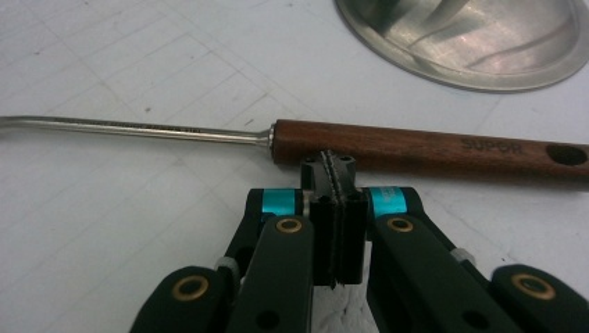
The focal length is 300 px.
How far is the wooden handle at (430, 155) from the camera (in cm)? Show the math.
Real size ~ 1.6 cm
Edges: (429, 175), (433, 132)
Size in the image = sqrt((433 - 429)**2 + (175 - 132)**2) = 43 px
Depth = focal length * real size / size in the image = 300 * 1.6 / 43 = 11.2 cm
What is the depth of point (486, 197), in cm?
11.2
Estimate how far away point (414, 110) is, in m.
0.132
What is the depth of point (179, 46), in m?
0.147
